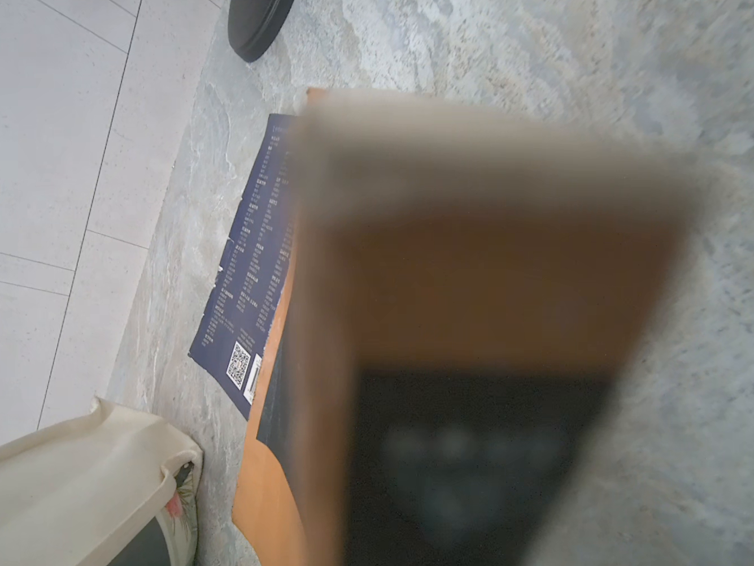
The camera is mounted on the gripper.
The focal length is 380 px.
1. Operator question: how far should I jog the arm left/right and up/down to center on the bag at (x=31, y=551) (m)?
0.177 m to the left, 0.096 m down
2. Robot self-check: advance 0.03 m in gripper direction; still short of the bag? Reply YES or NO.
YES
